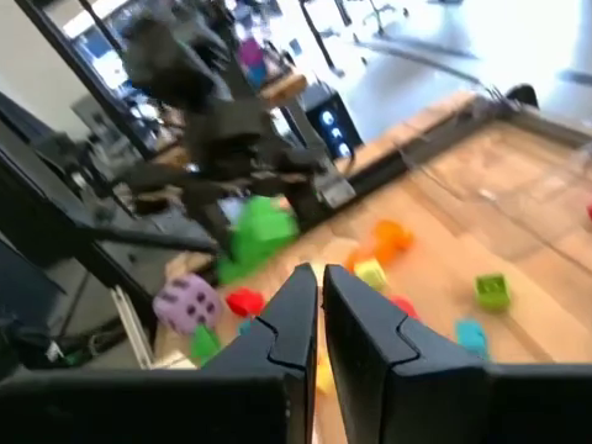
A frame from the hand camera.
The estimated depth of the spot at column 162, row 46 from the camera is 0.333 meters.
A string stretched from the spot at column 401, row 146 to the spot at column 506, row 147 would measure 0.185 meters.
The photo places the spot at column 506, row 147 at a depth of 0.638 meters.
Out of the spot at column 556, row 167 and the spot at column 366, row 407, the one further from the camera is the spot at column 556, row 167.
